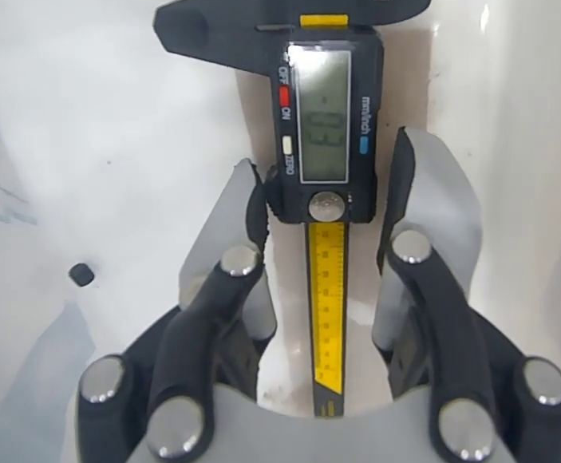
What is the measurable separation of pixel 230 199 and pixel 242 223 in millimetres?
11

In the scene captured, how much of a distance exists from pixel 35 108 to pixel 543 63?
162 millimetres

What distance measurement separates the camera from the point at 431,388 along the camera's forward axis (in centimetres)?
6.5

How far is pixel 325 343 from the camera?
0.152 meters

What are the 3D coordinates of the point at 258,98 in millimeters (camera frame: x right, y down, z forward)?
(-7, -42, 118)

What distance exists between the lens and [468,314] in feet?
0.239

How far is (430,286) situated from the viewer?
7.8 centimetres

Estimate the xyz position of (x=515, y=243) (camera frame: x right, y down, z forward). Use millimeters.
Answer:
(94, 6, 144)

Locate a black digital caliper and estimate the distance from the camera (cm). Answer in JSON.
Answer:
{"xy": [325, 116], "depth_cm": 10.2}

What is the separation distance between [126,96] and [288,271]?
0.293 feet

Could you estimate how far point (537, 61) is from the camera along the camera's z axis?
3.92 inches

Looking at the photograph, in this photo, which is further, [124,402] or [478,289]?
[478,289]

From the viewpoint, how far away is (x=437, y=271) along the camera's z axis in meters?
0.081

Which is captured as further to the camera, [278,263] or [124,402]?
[278,263]

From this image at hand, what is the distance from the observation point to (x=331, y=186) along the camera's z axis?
0.371ft

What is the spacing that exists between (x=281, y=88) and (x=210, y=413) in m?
0.075

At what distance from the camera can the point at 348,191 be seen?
0.113m

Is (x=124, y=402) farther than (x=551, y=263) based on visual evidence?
No
